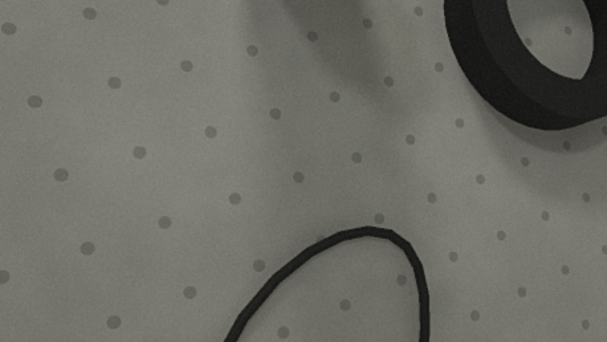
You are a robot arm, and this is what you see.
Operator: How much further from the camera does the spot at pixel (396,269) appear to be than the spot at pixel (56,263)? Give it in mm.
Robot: Estimated 39 mm.
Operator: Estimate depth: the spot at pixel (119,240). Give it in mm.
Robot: Looks like 227 mm.
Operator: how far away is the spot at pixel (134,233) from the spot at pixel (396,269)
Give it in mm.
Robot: My estimate is 112 mm.
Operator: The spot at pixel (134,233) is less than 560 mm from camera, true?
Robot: yes
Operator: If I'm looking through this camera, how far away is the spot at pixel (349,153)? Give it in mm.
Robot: The camera is 262 mm from the spot at pixel (349,153).
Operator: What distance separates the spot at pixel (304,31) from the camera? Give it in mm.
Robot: Approximately 266 mm.
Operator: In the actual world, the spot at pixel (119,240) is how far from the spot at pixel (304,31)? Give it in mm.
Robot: Best guess: 120 mm.
